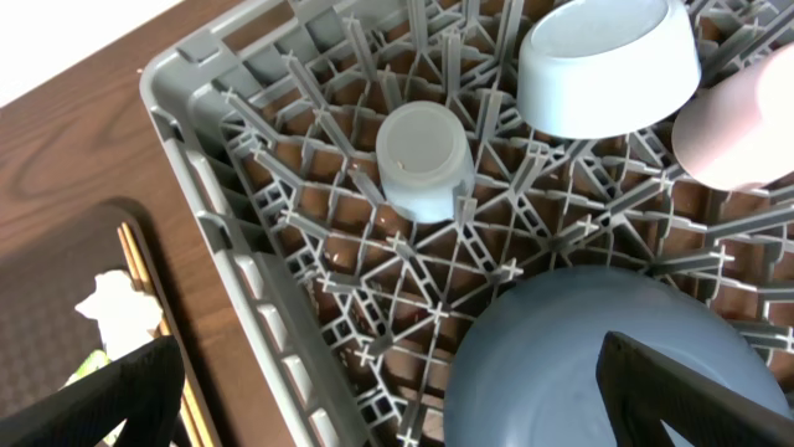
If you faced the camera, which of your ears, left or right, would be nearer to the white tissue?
right

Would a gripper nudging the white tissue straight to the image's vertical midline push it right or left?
right

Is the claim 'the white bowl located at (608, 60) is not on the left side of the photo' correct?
yes

